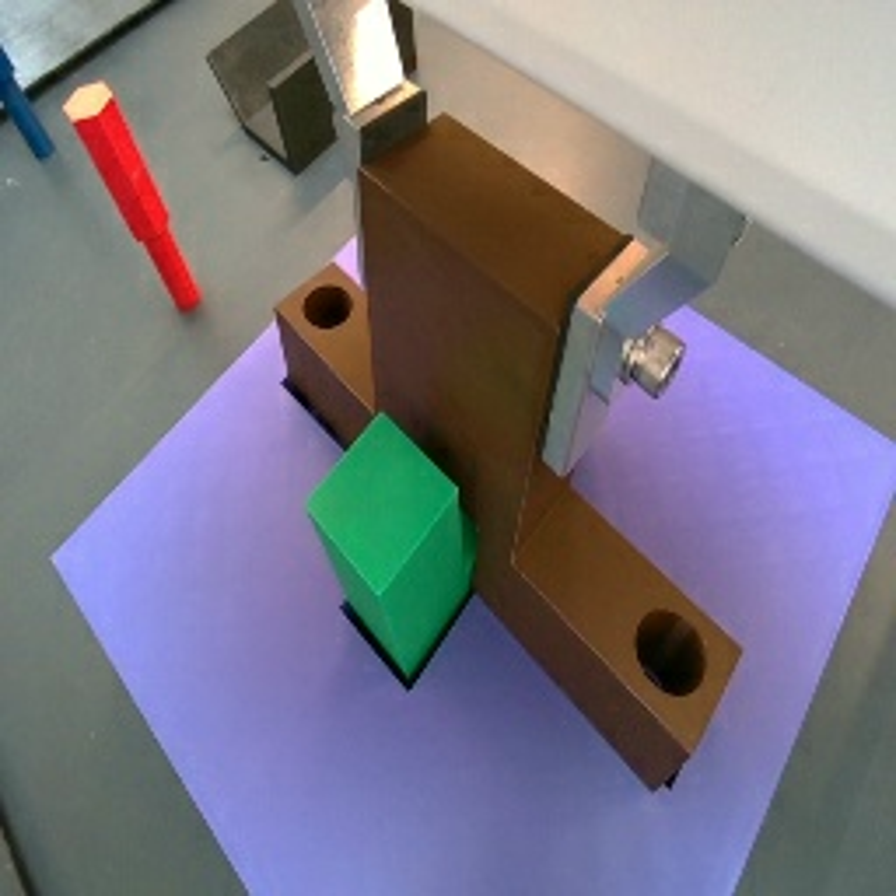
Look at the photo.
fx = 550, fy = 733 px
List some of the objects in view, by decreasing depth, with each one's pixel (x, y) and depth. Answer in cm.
- red peg: [92, 110], 24.6 cm
- purple square board: [204, 579], 20.0 cm
- green block: [400, 544], 13.9 cm

